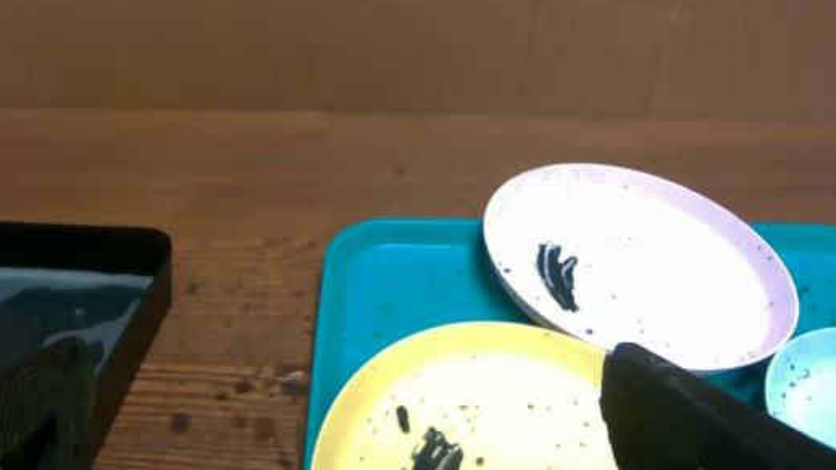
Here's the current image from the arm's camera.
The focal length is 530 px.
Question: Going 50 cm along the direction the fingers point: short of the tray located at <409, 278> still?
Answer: no

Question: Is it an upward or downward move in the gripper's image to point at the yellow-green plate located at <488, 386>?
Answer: down

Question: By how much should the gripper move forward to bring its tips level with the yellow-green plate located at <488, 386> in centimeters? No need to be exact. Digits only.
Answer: 13

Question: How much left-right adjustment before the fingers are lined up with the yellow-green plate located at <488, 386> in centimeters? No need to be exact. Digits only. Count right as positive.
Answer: +7

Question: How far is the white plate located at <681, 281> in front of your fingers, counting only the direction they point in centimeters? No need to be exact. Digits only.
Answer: 21

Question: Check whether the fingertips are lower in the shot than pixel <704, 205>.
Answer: yes

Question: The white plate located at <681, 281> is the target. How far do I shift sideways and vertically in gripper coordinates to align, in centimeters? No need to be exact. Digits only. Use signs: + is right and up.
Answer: +22, -14

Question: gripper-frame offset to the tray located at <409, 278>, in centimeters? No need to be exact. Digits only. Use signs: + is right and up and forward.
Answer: +4, -14, +22

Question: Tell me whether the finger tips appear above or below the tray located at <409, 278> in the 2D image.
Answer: below

